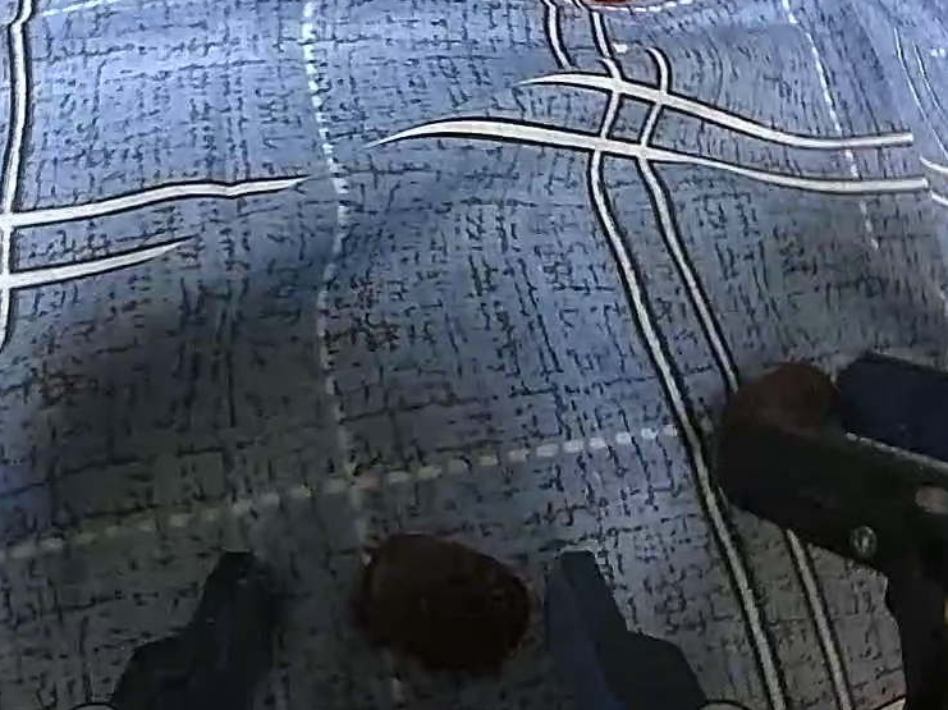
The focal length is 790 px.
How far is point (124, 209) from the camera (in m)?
0.15
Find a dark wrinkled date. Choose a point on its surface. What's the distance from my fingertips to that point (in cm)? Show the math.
Where the fingertips would meet: pixel (406, 571), depth ≈ 13.1 cm
Dark wrinkled date: pixel (443, 604), depth ≈ 11.7 cm
Ahead = object depth - fingertip depth = 11.7 - 13.1 = -1.4 cm
Right of the fingertips ≈ 0.6 cm
Down from the fingertips ≈ 0.2 cm
Straight-line distance = sqrt(ahead^2 + right^2 + down^2) = sqrt((-1.4)^2 + 0.6^2 + 0.2^2) = 1.5 cm
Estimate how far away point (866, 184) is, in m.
0.19
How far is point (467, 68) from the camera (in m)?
0.19
